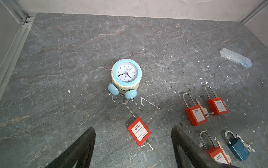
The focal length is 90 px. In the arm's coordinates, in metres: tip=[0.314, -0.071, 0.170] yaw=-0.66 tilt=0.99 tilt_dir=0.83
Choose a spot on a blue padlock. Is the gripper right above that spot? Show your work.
Blue padlock: at (238, 148)
Going straight down, the gripper lands at: (124, 136)
Offset right in the image ≈ 0.296 m
Offset up in the image ≈ -0.027 m
Image right, in the arm's axes = (cos(yaw), sin(yaw)) = (cos(-0.66), sin(-0.66)) = (0.790, -0.613)
Image up, in the arm's axes = (-sin(yaw), cos(yaw)) = (0.613, 0.790)
Move = offset right × image right + offset up × image up = 0.296 × (0.790, -0.613) + (-0.027) × (0.613, 0.790) = (0.217, -0.203) m
Goal = tip + move = (0.314, -0.071) + (0.217, -0.203) = (0.531, -0.274) m
Length of the move = √(0.217² + (-0.203)²) = 0.297 m
Lined up (within 0.02 m)? 0.297 ≥ 0.02, so no
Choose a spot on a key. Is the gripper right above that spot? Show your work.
Key: at (149, 145)
Going straight down, the gripper lands at: (124, 136)
Offset right in the image ≈ 0.061 m
Offset up in the image ≈ -0.018 m
Image right, in the arm's axes = (cos(yaw), sin(yaw)) = (cos(-0.66), sin(-0.66)) = (0.790, -0.613)
Image up, in the arm's axes = (-sin(yaw), cos(yaw)) = (0.613, 0.790)
Move = offset right × image right + offset up × image up = 0.061 × (0.790, -0.613) + (-0.018) × (0.613, 0.790) = (0.037, -0.052) m
Goal = tip + move = (0.314, -0.071) + (0.037, -0.052) = (0.351, -0.123) m
Length of the move = √(0.037² + (-0.052)²) = 0.064 m
Lined up (within 0.02 m)? 0.064 ≥ 0.02, so no
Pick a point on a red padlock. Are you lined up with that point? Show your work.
Red padlock: at (139, 131)
Going straight down, the gripper lands at: (124, 136)
Offset right in the image ≈ 0.032 m
Offset up in the image ≈ 0.010 m
Image right, in the arm's axes = (cos(yaw), sin(yaw)) = (cos(-0.66), sin(-0.66)) = (0.790, -0.613)
Image up, in the arm's axes = (-sin(yaw), cos(yaw)) = (0.613, 0.790)
Move = offset right × image right + offset up × image up = 0.032 × (0.790, -0.613) + 0.010 × (0.613, 0.790) = (0.031, -0.012) m
Goal = tip + move = (0.314, -0.071) + (0.031, -0.012) = (0.345, -0.083) m
Length of the move = √(0.031² + (-0.012)²) = 0.033 m
Lined up (within 0.02 m)? 0.033 ≥ 0.02, so no
